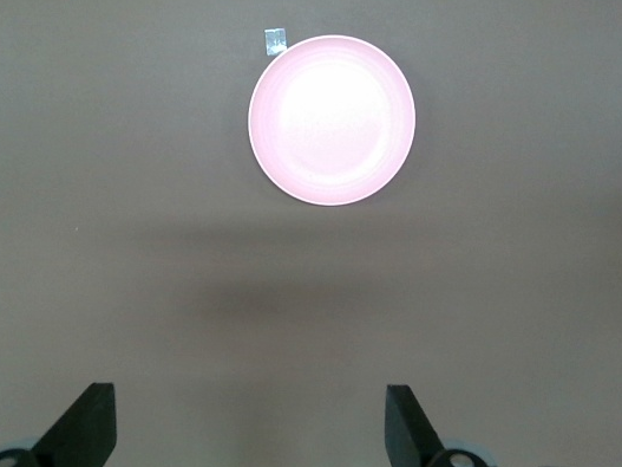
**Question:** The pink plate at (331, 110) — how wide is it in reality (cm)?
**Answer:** 19.7 cm

